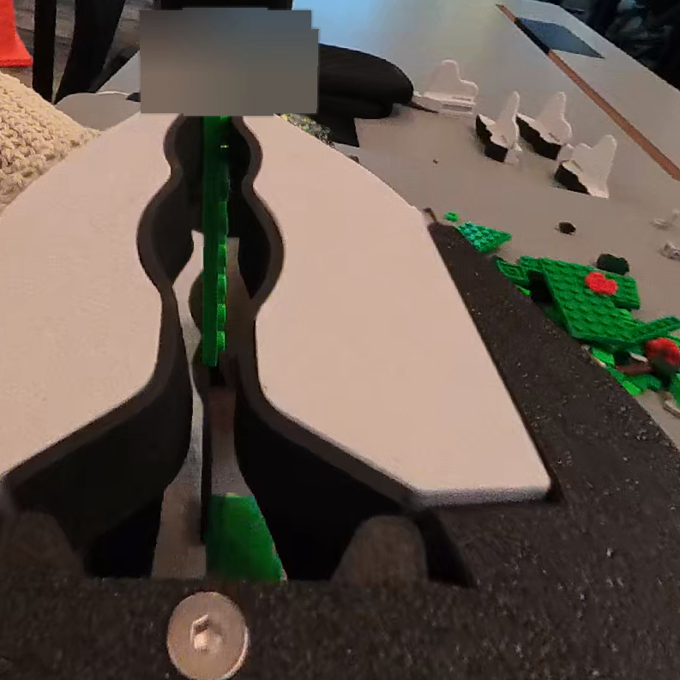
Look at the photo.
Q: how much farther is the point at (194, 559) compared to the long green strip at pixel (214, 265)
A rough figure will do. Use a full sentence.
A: The front-to-back separation from the long green strip at pixel (214, 265) back to the point at (194, 559) is 0.10 m.
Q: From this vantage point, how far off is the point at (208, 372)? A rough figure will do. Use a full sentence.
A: The point at (208, 372) lies at roughly 0.17 m from the camera.
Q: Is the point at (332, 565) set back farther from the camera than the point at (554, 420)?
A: yes
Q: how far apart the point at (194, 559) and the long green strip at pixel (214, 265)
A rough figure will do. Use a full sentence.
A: The point at (194, 559) and the long green strip at pixel (214, 265) sit about 0.13 m from each other.
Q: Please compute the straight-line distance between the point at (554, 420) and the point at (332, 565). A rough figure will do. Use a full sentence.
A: The direct distance between the point at (554, 420) and the point at (332, 565) works out to 0.19 m.
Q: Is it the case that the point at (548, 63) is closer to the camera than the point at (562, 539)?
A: no
